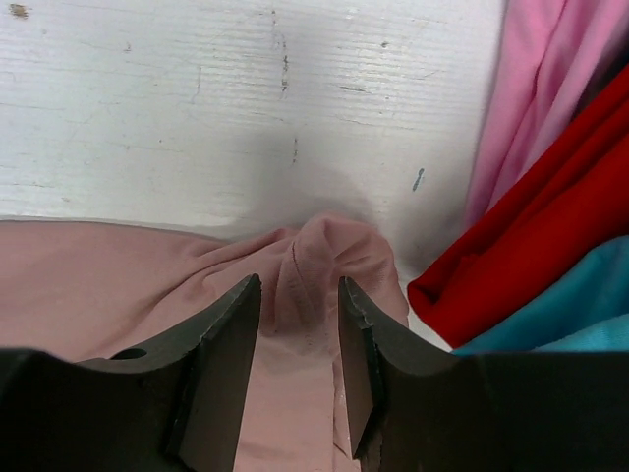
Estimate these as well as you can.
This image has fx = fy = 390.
From the camera, how far is the bright pink t-shirt at (536, 88)?

about 0.168 meters

Compare the depth of pixel (236, 38) and the turquoise t-shirt at (575, 315). Which is farther?

pixel (236, 38)

Please give distance of the red t-shirt at (531, 246) from the bright pink t-shirt at (536, 88).

about 0.076 meters

How far away does the red t-shirt at (531, 246) sit from the point where this was shot?

about 0.141 meters

Tell me the distance from the viewpoint to pixel (57, 157).

about 0.181 meters

Range to pixel (511, 146)?

about 0.181 meters

